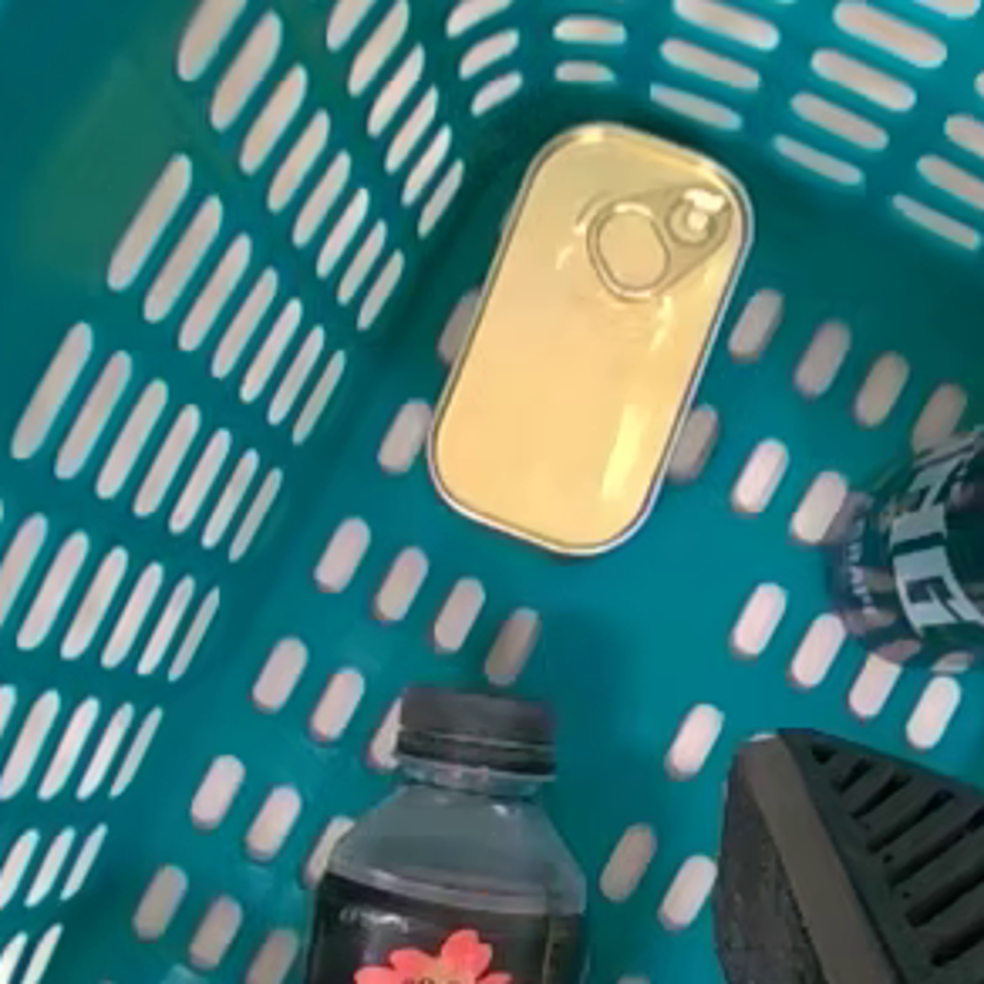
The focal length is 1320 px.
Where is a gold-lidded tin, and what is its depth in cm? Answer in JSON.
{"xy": [625, 237], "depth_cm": 31.4}
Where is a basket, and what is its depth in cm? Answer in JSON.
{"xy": [55, 497], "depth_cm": 24.3}
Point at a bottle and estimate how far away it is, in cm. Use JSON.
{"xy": [446, 945], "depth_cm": 29.3}
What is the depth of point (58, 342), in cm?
21.8
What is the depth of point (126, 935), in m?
0.368
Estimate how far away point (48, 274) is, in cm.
20.5
